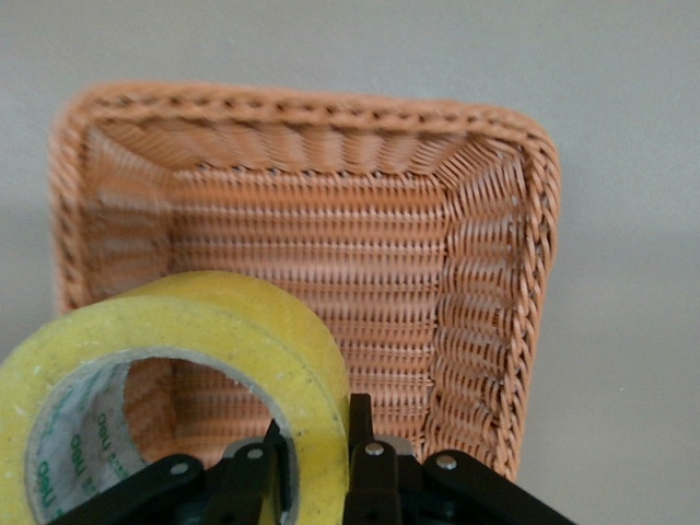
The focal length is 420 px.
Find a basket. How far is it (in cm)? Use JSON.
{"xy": [401, 216], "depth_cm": 26.3}
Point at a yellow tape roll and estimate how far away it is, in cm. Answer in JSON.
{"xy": [232, 323], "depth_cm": 10.9}
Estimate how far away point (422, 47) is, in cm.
25.3
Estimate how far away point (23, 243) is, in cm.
25.3
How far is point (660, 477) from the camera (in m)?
0.320
